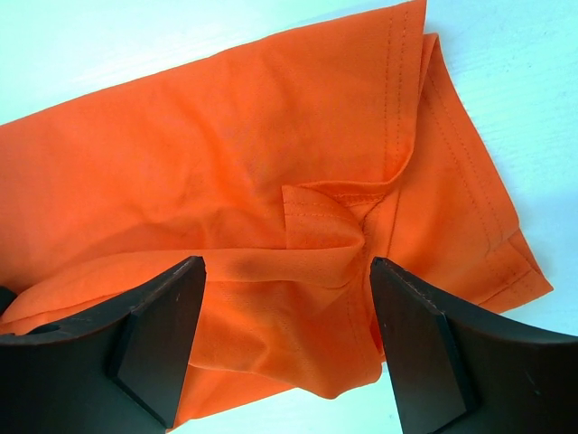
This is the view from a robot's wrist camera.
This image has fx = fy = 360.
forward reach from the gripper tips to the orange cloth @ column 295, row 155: 66 mm
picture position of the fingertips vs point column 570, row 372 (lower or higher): higher
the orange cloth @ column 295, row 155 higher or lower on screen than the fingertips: higher
